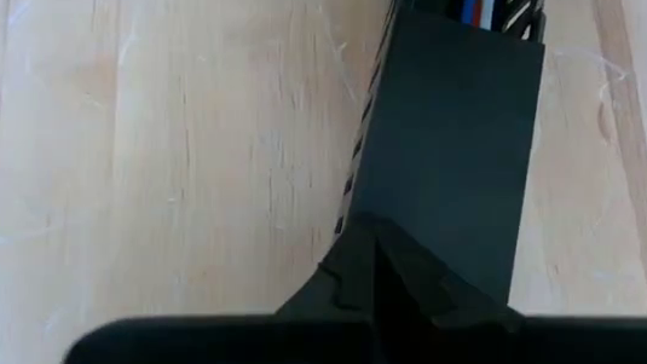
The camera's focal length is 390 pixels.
Can you tell me whether the spot at (312,23) or the bar at (451,137) is closer to the camera? Reply in plain English. -> For the spot at (312,23) versus the bar at (451,137), closer to the camera is the bar at (451,137).
Give me the direct distance from the spot at (312,23) to the bar at (451,137). Reply in plain English. -> The spot at (312,23) and the bar at (451,137) are 9.1 centimetres apart.
is the spot at (1,278) further away than 34 centimetres from cam
(yes/no) -> No
From where this photo was taken, how far away is the spot at (347,165)? Reply in plain English. -> The z-distance from the camera to the spot at (347,165) is 16.0 centimetres.
which one is more distant the spot at (35,203) or the spot at (467,165)
Reply in plain English. -> Between the spot at (467,165) and the spot at (35,203), the one that lies farther from the camera is the spot at (35,203).
How far from the camera would you say the spot at (184,290) is? Reply in plain English. -> The spot at (184,290) is at a depth of 14.9 centimetres.
